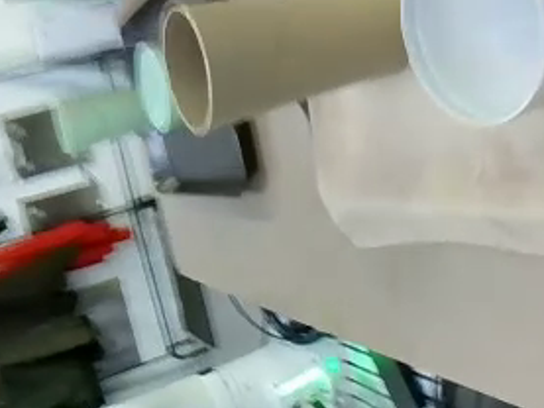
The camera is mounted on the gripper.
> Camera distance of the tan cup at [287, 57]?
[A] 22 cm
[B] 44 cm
B
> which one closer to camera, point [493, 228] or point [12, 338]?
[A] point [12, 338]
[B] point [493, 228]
B
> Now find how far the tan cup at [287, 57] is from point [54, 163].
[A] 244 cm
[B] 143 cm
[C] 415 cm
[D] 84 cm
C
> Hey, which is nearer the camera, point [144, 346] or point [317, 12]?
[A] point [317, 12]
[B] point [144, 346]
A
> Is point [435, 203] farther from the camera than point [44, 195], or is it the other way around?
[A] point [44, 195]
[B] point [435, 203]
A
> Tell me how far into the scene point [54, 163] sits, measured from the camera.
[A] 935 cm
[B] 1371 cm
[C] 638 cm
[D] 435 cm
D
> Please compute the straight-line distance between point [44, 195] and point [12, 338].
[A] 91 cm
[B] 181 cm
A
